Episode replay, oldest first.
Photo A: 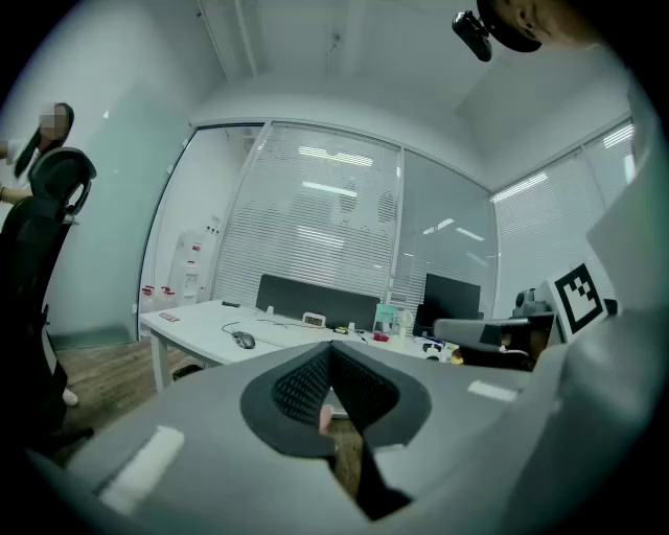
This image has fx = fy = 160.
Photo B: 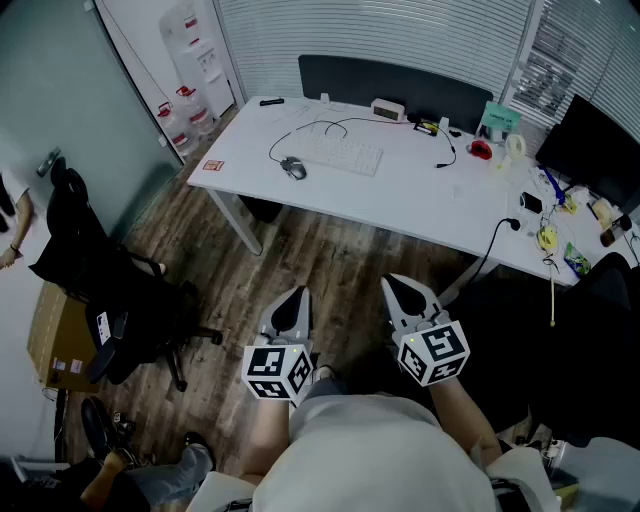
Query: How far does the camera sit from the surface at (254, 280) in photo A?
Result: 40.0 inches.
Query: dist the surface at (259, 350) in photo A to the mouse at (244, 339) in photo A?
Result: 2.8 inches.
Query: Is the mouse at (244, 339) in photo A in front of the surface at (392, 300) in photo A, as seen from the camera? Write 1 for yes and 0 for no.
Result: 1
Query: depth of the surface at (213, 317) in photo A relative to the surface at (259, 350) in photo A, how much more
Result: 6.0 inches.
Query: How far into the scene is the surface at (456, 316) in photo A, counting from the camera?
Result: 38.0 inches.
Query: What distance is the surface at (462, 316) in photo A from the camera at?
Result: 38.3 inches.
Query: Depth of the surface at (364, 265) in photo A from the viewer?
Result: 43.5 inches.
